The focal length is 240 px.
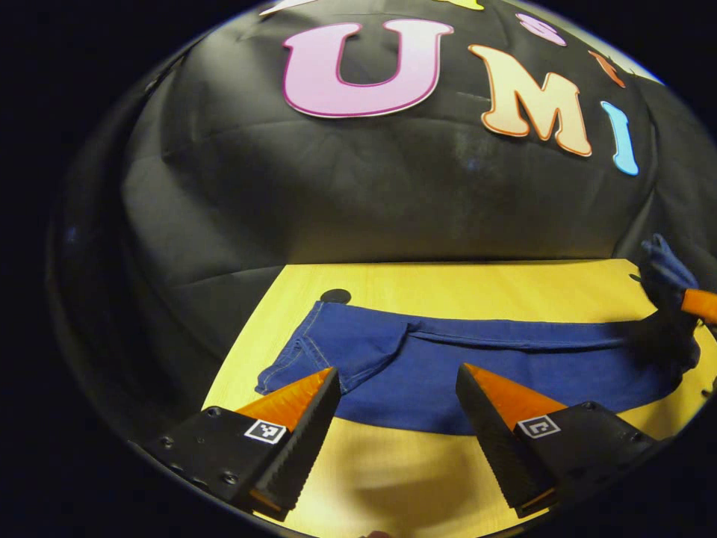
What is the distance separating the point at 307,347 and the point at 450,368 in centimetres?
17.5

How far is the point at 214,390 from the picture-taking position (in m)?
0.232

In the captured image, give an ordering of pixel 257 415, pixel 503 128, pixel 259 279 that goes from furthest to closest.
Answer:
1. pixel 259 279
2. pixel 503 128
3. pixel 257 415

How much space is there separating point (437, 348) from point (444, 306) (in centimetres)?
12.0

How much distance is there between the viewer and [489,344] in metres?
0.248

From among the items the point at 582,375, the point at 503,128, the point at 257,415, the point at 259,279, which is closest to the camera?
the point at 257,415

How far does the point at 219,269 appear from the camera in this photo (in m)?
0.499

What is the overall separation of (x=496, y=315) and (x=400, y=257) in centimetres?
24.3

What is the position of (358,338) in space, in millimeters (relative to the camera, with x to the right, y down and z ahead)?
(-1, 98, 289)

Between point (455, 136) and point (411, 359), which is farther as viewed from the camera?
point (455, 136)

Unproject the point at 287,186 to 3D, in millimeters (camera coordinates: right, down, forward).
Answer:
(-139, -175, 415)

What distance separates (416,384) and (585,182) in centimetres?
62.5

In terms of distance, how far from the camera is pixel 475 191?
1.295 ft

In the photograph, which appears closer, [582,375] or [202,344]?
[582,375]

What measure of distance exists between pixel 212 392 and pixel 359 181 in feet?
1.446

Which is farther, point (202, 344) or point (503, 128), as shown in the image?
point (202, 344)

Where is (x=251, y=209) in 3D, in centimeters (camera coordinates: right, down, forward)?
(-22.1, -13.5, 44.0)

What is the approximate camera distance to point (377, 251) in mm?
495

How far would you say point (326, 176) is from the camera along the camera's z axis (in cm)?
40.3

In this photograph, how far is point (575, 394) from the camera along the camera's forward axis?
5.69 inches

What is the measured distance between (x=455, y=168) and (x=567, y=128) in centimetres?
33.6

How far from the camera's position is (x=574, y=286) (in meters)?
0.361

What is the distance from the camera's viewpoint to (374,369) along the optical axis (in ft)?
0.800
